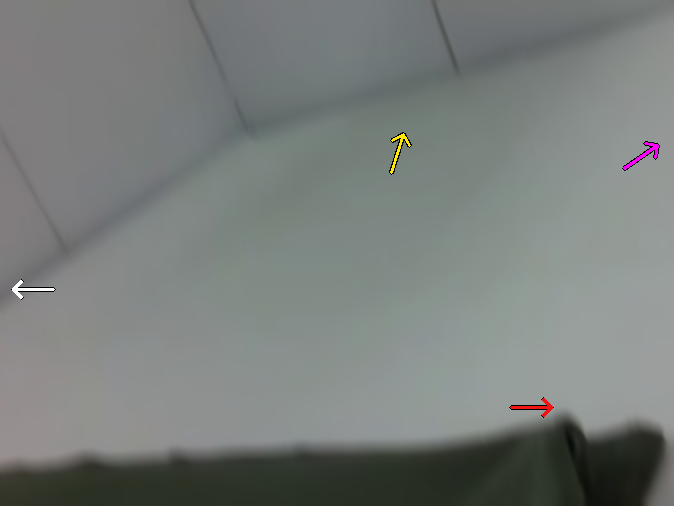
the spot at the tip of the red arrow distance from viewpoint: 381 mm.
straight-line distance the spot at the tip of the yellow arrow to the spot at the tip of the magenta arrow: 372 mm.
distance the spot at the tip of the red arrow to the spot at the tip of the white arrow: 803 mm.
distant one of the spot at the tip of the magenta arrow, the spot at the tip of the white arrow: The spot at the tip of the white arrow.
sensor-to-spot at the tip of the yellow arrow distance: 947 mm.
